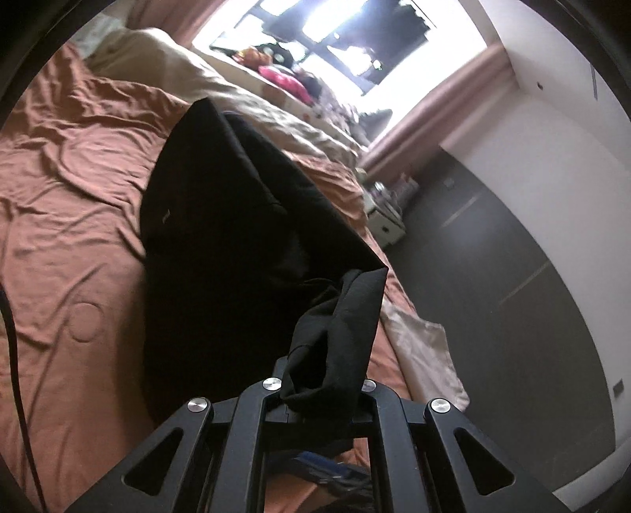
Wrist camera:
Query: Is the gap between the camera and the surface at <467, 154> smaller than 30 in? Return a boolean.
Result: False
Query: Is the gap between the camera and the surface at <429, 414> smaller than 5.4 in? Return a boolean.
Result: True
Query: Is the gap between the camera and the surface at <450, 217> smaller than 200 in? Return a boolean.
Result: True
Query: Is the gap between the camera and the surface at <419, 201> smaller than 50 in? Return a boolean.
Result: False
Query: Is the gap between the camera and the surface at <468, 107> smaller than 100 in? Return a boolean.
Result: True
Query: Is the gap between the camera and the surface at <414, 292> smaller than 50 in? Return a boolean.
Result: False
